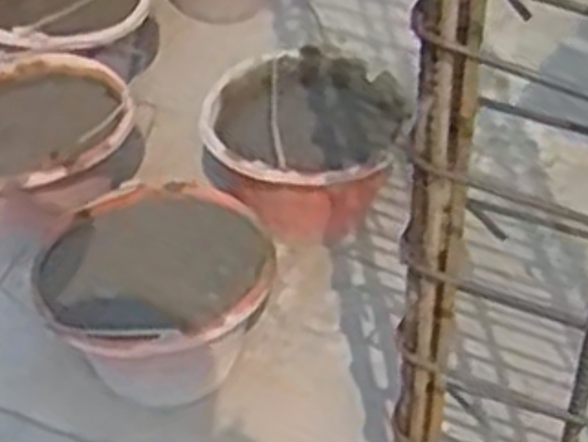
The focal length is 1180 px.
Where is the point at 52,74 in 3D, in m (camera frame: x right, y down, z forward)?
(-0.307, -0.186, 1.513)

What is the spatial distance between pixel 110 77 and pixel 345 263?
37.9 cm

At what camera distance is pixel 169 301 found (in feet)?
4.048

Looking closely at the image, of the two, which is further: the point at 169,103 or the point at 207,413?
the point at 169,103

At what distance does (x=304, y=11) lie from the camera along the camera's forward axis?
5.936 feet

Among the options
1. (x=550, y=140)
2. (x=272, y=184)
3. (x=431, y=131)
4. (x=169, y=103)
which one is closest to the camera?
(x=431, y=131)

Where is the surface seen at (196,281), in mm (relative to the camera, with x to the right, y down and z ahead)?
(-103, 64, 1258)

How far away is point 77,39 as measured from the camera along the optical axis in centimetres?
154.0

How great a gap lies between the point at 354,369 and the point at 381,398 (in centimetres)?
4.9

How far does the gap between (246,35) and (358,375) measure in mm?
667

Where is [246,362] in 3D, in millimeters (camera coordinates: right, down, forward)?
(-55, 163, 1363)

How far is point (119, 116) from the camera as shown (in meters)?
1.431

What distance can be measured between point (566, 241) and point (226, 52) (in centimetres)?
64.7

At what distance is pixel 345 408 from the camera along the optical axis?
1306mm

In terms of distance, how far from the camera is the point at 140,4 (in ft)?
5.296

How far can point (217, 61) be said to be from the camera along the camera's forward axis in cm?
179.5

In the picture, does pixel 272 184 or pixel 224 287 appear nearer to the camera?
pixel 224 287

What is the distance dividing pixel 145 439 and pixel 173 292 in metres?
0.181

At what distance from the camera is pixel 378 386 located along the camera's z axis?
1.323 m

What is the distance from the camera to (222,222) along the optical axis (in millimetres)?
1318

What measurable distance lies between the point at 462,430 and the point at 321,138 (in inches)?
15.69

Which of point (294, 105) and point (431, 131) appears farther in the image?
point (294, 105)

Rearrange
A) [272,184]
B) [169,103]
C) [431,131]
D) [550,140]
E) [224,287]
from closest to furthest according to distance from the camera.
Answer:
[431,131], [224,287], [272,184], [550,140], [169,103]
